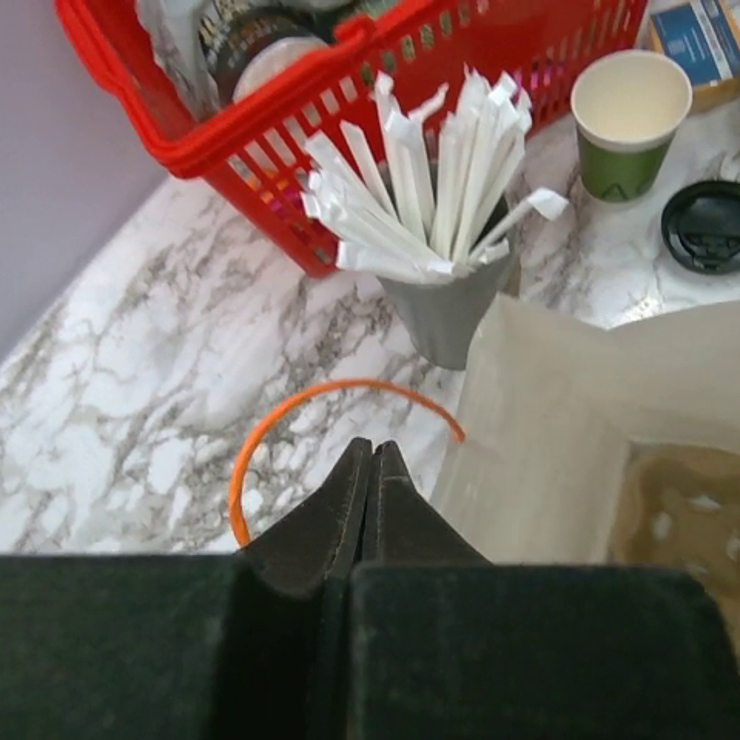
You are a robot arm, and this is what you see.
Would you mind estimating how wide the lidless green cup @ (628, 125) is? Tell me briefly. 3.4 in
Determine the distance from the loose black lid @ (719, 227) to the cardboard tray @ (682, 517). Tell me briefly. It comes to 10.3 in.
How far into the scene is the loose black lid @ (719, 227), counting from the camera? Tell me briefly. It's about 20.4 in away.
